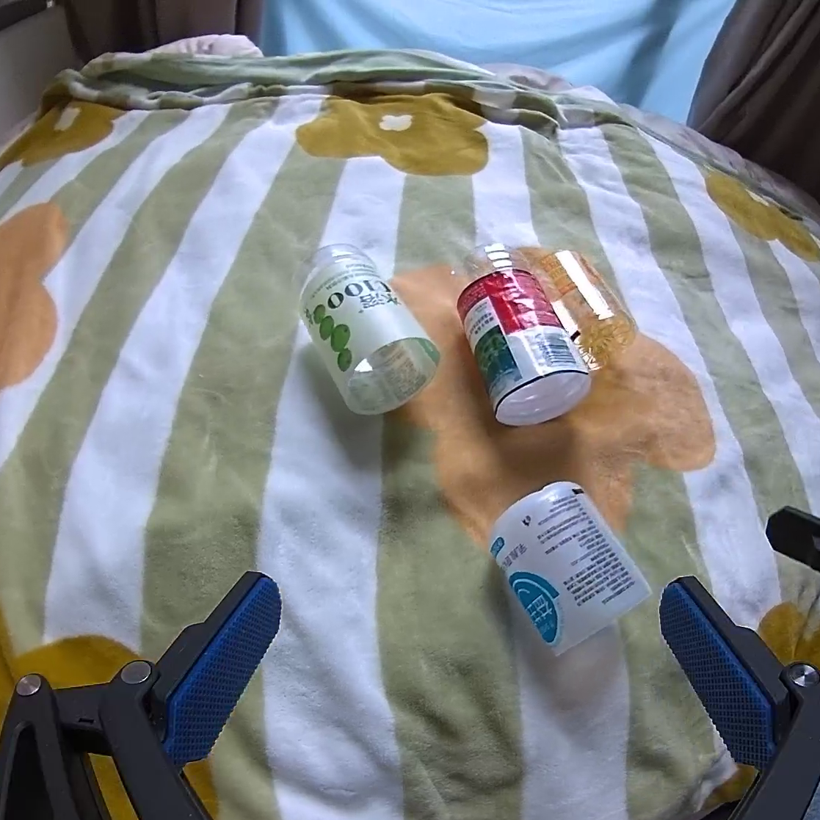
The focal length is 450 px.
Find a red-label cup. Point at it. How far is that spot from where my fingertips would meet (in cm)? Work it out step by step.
Where the fingertips would meet: at (470, 567), depth ≈ 13.1 cm
Red-label cup: at (523, 340), depth ≈ 26.6 cm
Forward = object depth − fingertip depth = 26.6 − 13.1 = 13.5 cm
Right of the fingertips ≈ 3.2 cm
Down from the fingertips ≈ -10.0 cm
Distance = √(forward² + right² + down²) = √(13.5² + 3.2² + (-10.0)²) = 17.1 cm
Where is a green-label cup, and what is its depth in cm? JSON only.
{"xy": [366, 330], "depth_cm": 23.7}
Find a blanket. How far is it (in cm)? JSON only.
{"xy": [104, 456], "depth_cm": 21.6}
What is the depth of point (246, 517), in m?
0.224
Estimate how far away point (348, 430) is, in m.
0.270
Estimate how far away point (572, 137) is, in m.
0.531
